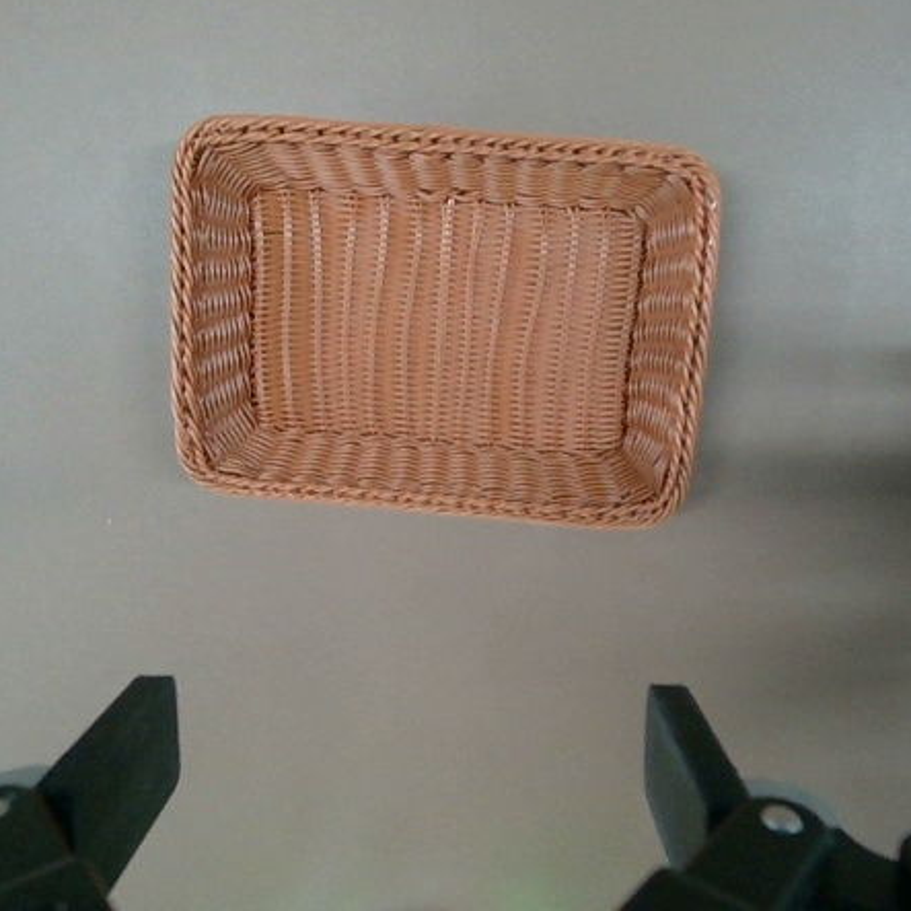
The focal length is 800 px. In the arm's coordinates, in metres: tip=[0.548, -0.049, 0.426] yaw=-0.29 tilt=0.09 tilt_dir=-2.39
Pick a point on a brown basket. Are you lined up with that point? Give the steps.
Brown basket: pixel (430, 319)
Spot straight below the gripper: (476, 414)
Gap right in the picture ≈ -0.032 m
Gap up in the picture ≈ 0.069 m
Picture right, in the arm's axes = (cos(yaw), sin(yaw)) = (cos(-0.29), sin(-0.29)) = (0.958, -0.286)
Picture up, in the arm's axes = (-sin(yaw), cos(yaw)) = (0.286, 0.958)
Move = gap right * picture right + gap up * picture up = -0.032 * (0.958, -0.286) + 0.069 * (0.286, 0.958) = (-0.011, 0.075) m
Target = tip + move = (0.548, -0.049) + (-0.011, 0.075) = (0.537, 0.026) m
Length of the move = sqrt((-0.011)^2 + 0.075^2) = 0.076 m
Lined up (within 0.02 m)? 0.076 >= 0.02, so no
